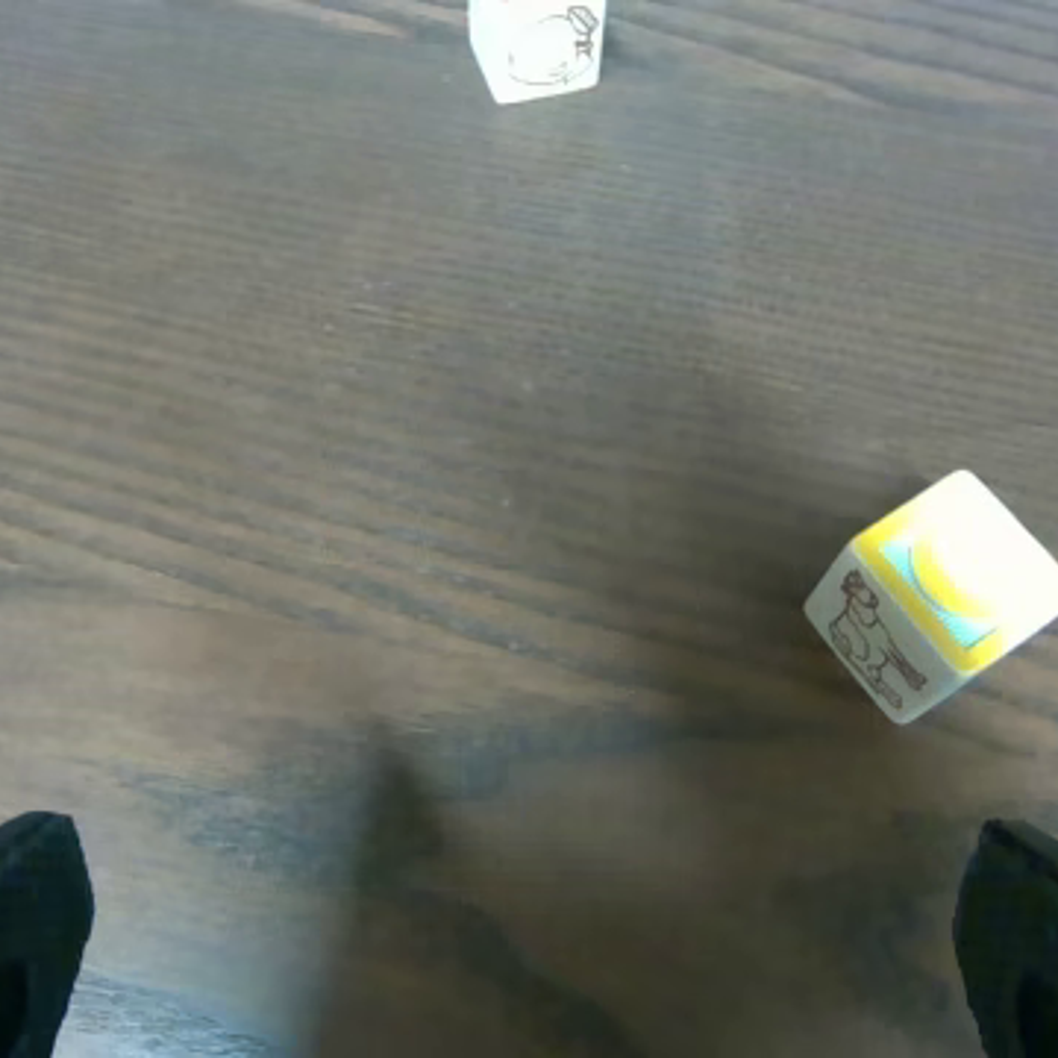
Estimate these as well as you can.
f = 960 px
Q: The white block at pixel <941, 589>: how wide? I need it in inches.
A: 1.6 inches.
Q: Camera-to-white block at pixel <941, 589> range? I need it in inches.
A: 6.4 inches.
